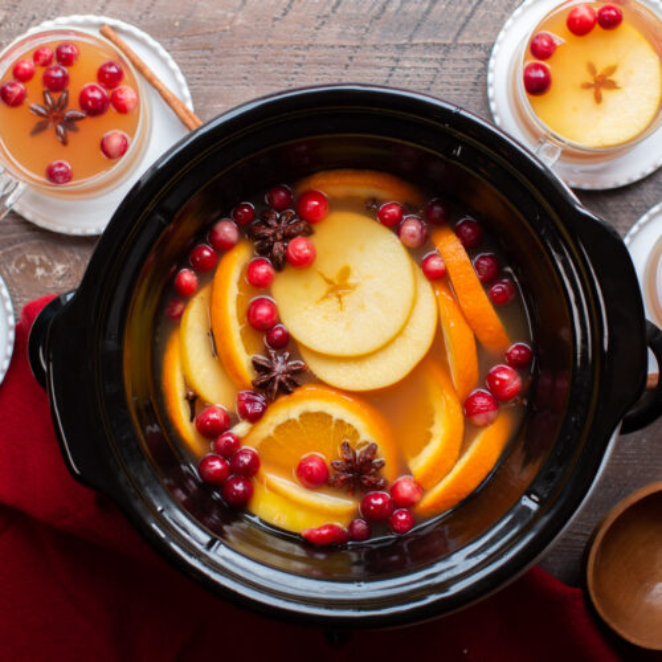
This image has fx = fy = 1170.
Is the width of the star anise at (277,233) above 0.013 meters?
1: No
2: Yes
2

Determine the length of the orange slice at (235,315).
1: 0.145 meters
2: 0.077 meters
2

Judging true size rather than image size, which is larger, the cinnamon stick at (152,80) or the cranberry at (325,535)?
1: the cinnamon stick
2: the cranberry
1

